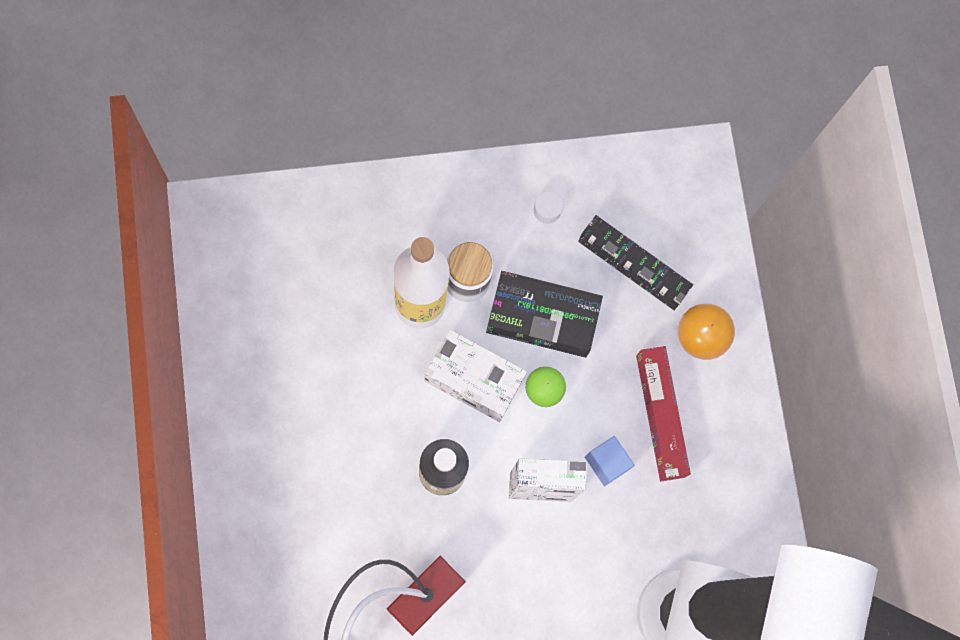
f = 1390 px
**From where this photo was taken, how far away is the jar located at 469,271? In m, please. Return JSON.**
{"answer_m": 1.98}

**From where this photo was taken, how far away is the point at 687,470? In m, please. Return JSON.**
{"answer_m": 1.99}

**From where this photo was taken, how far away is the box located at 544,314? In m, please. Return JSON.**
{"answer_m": 2.02}

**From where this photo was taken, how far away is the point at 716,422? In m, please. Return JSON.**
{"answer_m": 2.05}

